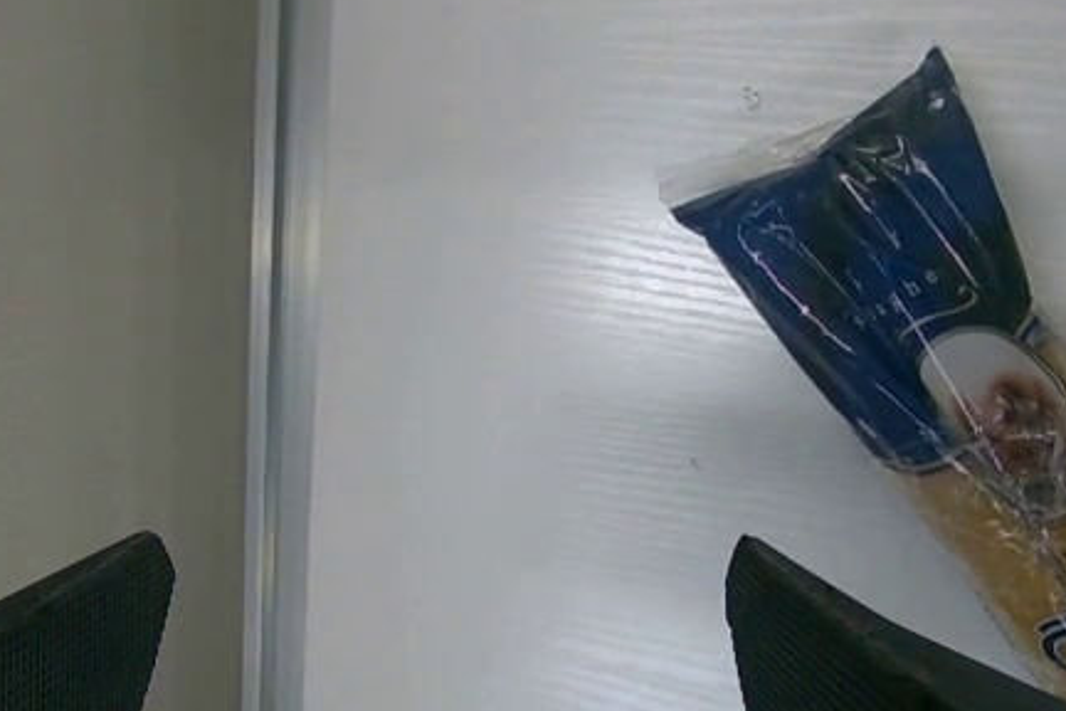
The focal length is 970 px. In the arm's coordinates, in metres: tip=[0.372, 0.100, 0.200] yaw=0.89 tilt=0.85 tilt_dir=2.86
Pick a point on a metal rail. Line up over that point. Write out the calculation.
Metal rail: at (280, 460)
Going straight down, the gripper lands at: (698, 435)
Error right in the picture ≈ -0.175 m
Error up in the picture ≈ -0.019 m
Picture right, in the arm's axes = (cos(yaw), sin(yaw)) = (cos(0.89), sin(0.89)) = (0.629, 0.777)
Picture up, in the arm's axes = (-sin(yaw), cos(yaw)) = (-0.777, 0.629)
Move = error right * picture right + error up * picture up = -0.175 * (0.629, 0.777) + (-0.019) * (-0.777, 0.629) = (-0.095, -0.148) m
New position = tip + move = (0.372, 0.100) + (-0.095, -0.148) = (0.277, -0.048) m
Distance to move = sqrt((-0.095)^2 + (-0.148)^2) = 0.176 m
Lined up before the move (within 0.02 m)? 0.176 >= 0.02, so no
